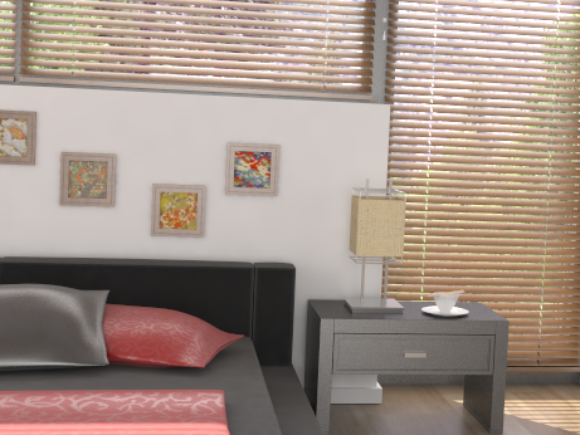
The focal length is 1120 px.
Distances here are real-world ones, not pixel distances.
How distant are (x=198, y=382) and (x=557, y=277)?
1986 millimetres

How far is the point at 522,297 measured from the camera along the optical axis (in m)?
4.82

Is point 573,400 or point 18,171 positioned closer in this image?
point 18,171

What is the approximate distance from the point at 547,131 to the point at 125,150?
1.80 meters

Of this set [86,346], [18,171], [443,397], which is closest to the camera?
[86,346]

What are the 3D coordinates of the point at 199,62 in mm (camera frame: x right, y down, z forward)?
(-366, -633, 4583)

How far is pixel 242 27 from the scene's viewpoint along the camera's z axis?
4640mm

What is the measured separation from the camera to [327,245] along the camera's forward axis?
174 inches

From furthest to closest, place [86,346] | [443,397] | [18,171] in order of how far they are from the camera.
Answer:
1. [443,397]
2. [18,171]
3. [86,346]

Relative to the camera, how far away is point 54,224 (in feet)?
14.1

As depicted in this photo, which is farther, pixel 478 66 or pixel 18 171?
pixel 478 66

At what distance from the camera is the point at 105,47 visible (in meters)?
4.54

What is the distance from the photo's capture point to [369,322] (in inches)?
158

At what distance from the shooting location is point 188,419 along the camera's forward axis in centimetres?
298

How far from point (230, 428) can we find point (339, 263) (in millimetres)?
1521

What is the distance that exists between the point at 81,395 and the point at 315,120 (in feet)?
5.42

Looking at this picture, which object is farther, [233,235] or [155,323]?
[233,235]

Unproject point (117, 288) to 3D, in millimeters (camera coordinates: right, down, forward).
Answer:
(-625, 259, 4168)

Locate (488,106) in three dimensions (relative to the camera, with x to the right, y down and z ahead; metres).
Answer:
(0.85, -0.48, 4.70)

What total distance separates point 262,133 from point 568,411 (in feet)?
5.43

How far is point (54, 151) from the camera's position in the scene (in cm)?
428

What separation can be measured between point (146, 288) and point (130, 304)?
0.27ft

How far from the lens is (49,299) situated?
144 inches
